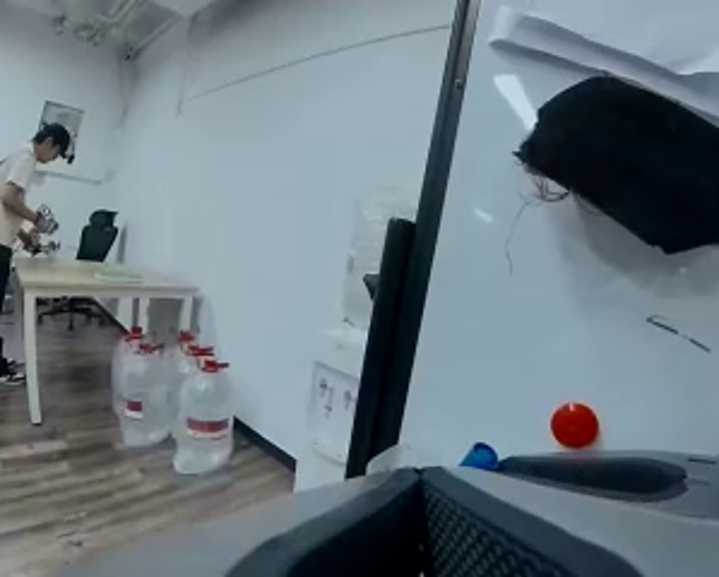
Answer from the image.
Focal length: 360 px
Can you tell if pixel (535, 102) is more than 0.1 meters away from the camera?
yep
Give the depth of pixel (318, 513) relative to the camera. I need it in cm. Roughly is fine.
8 centimeters
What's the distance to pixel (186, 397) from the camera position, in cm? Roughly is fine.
164 centimeters
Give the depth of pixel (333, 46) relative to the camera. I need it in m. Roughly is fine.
1.68 meters
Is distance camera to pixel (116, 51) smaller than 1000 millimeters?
nope
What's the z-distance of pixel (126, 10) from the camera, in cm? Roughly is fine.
285 centimeters
